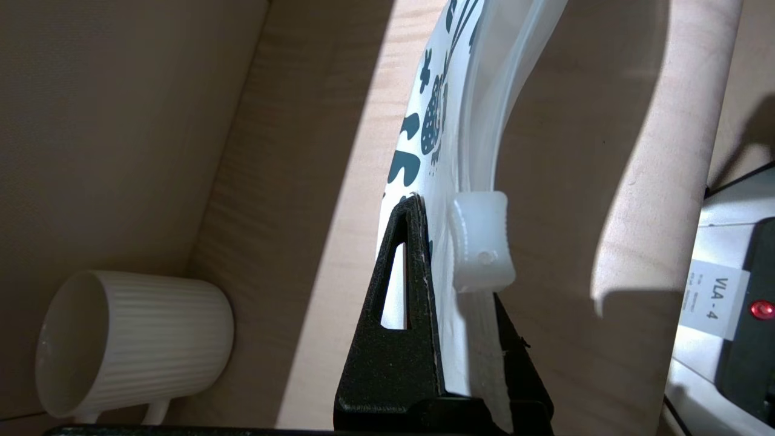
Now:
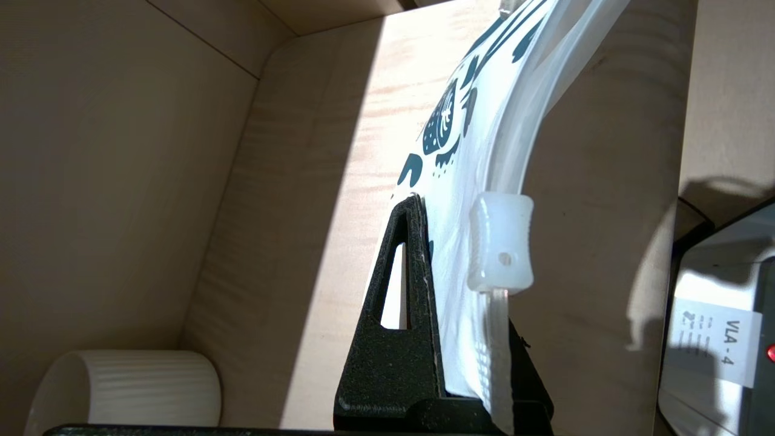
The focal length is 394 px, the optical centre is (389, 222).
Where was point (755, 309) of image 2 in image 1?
[745, 267]
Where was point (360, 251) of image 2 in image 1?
[382, 180]
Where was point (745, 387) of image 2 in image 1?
[725, 340]
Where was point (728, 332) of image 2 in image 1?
[715, 288]
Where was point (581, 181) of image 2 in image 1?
[621, 110]
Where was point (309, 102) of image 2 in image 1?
[328, 26]
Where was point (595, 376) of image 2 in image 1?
[622, 301]
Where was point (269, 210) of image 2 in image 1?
[283, 139]
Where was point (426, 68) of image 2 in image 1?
out of view
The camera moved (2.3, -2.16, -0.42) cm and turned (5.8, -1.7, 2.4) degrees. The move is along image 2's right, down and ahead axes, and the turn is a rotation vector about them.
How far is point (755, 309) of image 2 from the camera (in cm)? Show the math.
In image 1: (745, 267)
Lens distortion: small
Without the rotation = (745, 267) rotated by (-5.8, 1.7, -2.4) degrees = (775, 294)
Disparity in x = 775 − 755 = 20 px
Pixels from centre = 775 − 389 = 386 px
Depth = (focal length × move right − pixels from centre × move ahead) / disparity = (394 × 2.3 − 386 × (-0.42)) / 20 = (906.2 − (-162.12)) / 20 = 1068.32 / 20 = 53.4 cm
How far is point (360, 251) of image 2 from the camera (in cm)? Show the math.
In image 1: (382, 180)
Lens distortion: small
Without the rotation = (382, 180) rotated by (-5.8, 1.7, -2.4) degrees = (393, 220)
Disparity in x = 393 − 360 = 33 px
Pixels from centre = 393 − 389 = 4 px
Depth = (focal length × move right − pixels from centre × move ahead) / disparity = (394 × 2.3 − 4 × (-0.42)) / 33 = (906.2 − (-1.68)) / 33 = 907.88 / 33 = 27.5 cm
